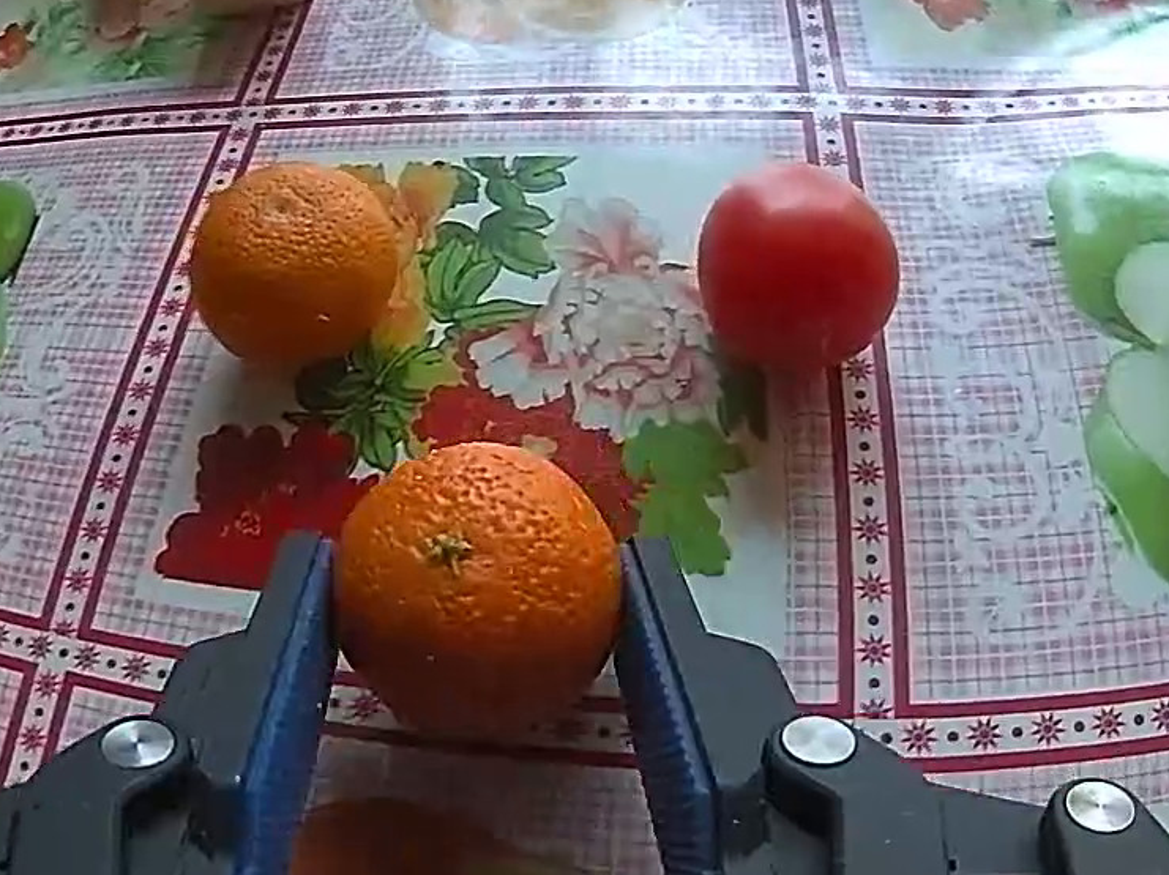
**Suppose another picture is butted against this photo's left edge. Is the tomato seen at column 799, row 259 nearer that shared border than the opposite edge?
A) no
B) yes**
A

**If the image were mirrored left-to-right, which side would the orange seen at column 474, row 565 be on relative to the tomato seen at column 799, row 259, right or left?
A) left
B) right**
B

